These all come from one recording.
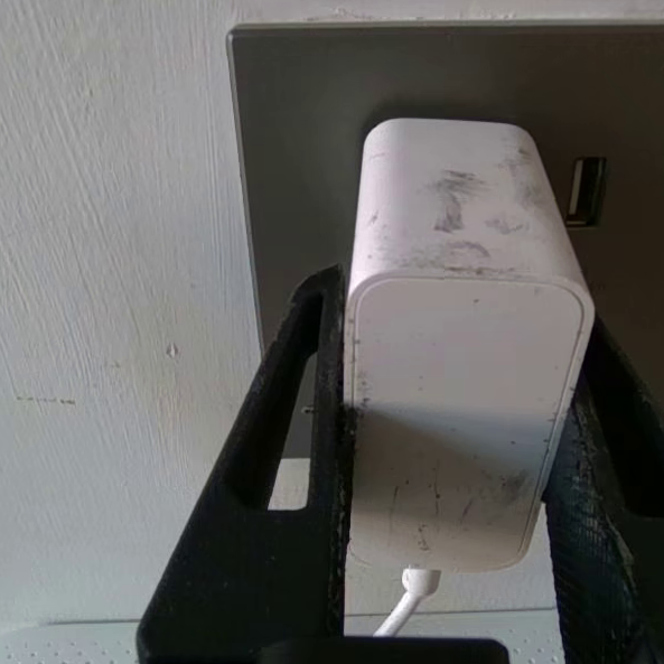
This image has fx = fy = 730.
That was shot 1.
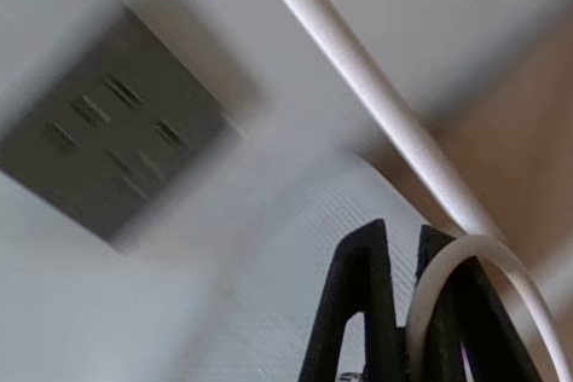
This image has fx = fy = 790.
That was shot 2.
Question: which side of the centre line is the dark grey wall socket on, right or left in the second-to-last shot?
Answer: Right.

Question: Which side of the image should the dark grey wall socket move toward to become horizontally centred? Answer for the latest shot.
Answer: Right.

